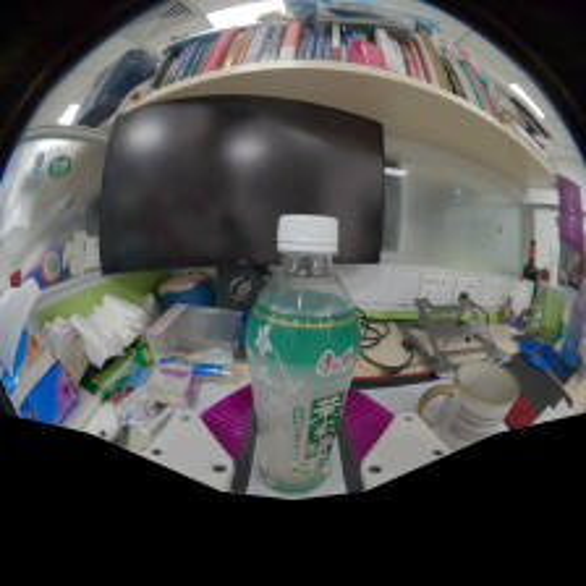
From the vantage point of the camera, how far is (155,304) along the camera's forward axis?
1.412 feet

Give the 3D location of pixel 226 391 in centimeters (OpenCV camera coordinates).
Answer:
(-9.1, 13.3, 27.9)

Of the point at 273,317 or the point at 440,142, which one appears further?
the point at 440,142

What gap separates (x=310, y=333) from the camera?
3.47 inches

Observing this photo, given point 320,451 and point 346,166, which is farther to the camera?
point 346,166

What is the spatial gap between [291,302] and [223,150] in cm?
34.7

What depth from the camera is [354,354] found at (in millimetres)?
99

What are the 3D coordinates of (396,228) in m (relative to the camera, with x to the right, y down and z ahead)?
(0.248, -0.153, 0.500)

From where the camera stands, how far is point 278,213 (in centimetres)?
37.5

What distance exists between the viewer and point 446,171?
43.6cm

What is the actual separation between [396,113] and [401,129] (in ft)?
0.251

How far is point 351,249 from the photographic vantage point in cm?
43.0

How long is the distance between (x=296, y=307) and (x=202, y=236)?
319mm

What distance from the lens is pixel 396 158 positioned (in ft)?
1.467

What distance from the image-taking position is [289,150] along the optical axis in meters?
0.343

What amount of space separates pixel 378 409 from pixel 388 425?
0.055ft

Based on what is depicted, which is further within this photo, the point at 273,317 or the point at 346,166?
the point at 346,166

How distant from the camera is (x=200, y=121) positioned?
284 mm

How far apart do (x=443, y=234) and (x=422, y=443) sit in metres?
0.579

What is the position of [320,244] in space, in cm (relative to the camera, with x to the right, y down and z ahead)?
(1.1, -2.0, 9.6)

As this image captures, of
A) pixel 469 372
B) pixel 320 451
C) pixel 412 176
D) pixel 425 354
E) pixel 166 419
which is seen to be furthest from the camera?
pixel 412 176

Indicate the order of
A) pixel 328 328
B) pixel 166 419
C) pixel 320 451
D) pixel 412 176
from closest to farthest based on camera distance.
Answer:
pixel 328 328
pixel 320 451
pixel 166 419
pixel 412 176

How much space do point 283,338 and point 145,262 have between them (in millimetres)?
360
